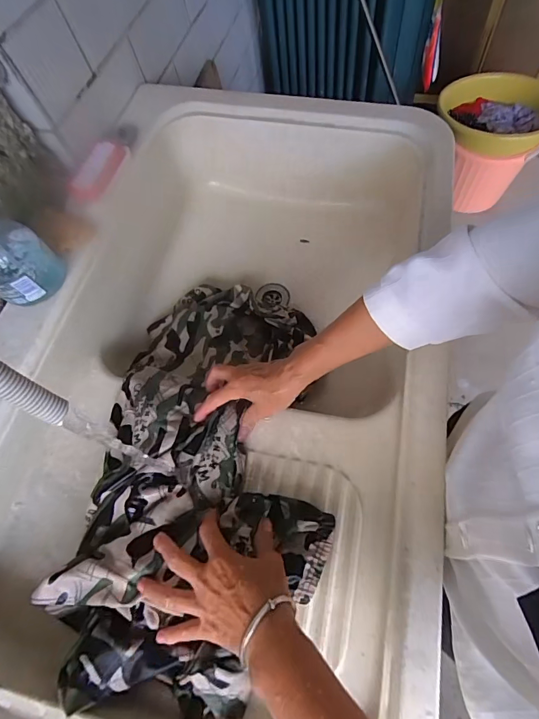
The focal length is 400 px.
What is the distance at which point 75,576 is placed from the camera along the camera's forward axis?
1.483 feet

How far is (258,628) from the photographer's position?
34.8cm

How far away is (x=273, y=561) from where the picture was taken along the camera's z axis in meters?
0.408

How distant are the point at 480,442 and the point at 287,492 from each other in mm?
223

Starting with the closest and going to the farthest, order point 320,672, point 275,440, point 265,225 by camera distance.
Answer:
point 320,672
point 275,440
point 265,225

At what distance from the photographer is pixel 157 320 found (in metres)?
0.716

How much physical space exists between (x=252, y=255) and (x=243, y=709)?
64.4cm

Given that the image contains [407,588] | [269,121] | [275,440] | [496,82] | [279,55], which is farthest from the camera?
[279,55]

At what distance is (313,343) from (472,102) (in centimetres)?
127.9

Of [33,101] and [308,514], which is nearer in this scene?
[308,514]

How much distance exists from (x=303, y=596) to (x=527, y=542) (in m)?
0.247

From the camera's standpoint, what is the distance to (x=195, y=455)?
0.502m

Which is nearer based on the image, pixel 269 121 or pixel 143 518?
pixel 143 518

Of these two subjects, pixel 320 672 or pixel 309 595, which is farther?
pixel 309 595

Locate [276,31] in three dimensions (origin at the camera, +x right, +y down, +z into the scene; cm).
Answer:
(2.5, -114.3, 122.2)

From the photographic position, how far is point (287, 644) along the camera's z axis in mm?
337

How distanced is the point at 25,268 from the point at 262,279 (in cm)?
40.4

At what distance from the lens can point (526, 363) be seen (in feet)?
0.792

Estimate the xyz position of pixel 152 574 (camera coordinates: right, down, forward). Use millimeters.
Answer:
(-113, 206, 441)

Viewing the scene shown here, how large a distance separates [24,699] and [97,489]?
0.174 metres

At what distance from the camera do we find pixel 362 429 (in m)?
0.476

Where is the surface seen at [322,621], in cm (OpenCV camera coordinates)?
(5.3, 24.2, 42.1)

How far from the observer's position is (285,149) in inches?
27.10
